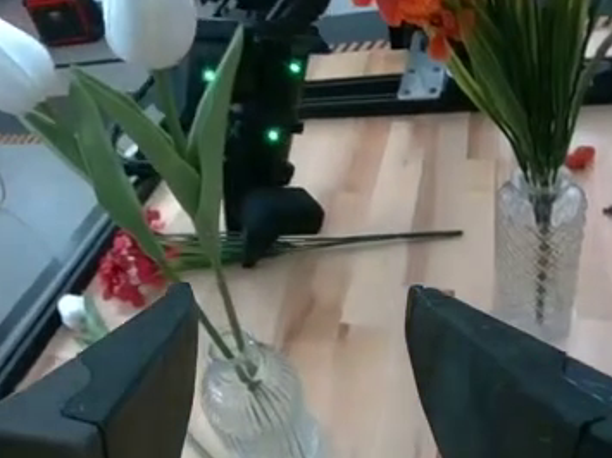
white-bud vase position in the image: (257,412)
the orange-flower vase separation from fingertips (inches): 11.9
